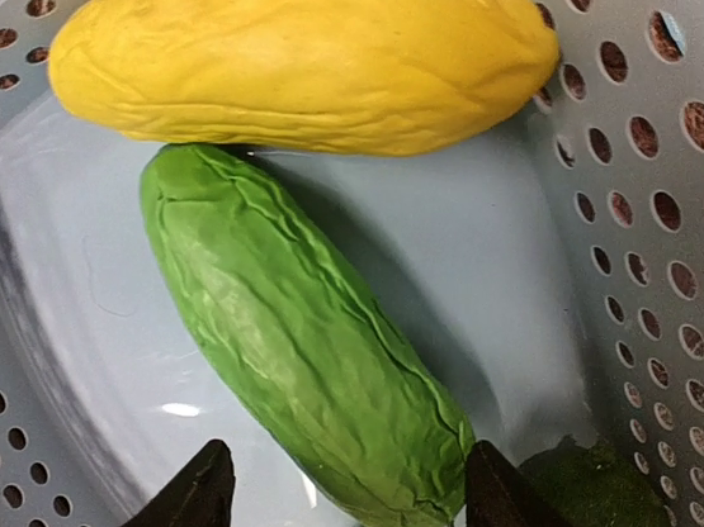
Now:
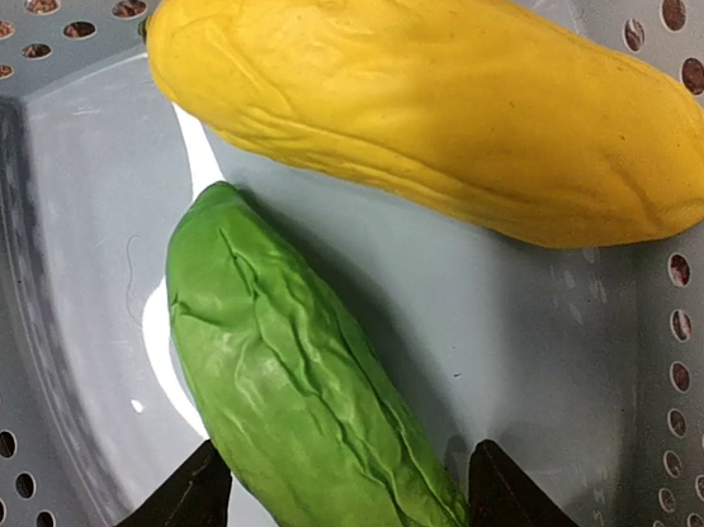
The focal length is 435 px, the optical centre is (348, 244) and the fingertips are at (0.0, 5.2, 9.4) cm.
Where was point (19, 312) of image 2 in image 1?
[12, 325]
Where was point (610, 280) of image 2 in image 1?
[511, 179]
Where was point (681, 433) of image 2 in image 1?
[621, 319]
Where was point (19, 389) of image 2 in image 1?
[22, 390]
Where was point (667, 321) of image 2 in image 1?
[572, 205]
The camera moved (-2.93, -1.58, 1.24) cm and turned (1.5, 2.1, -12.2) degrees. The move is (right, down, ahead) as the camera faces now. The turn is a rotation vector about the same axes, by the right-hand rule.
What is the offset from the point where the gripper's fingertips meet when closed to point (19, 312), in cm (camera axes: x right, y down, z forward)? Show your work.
Match in image 1: (12, 325)
Lens distortion: too large to triangulate
Estimated depth ≈ 10.3 cm
Right of the camera ≈ -9.8 cm
Down from the camera ≈ 2.0 cm
Offset = (right, down, depth) - fingertips = (-9.8, 2.0, 10.3) - (0.0, 5.2, 9.4) = (-9.8, -3.2, 0.9) cm
Between the fingers? no
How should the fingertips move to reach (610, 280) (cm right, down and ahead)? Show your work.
Match in image 1: (511, 179)
Lens distortion: too large to triangulate
Estimated depth ≈ 10.7 cm
Right of the camera ≈ 7.4 cm
Down from the camera ≈ 1.0 cm
Offset = (right, down, depth) - fingertips = (7.4, 1.0, 10.7) - (0.0, 5.2, 9.4) = (7.4, -4.2, 1.3) cm
Between the fingers? no
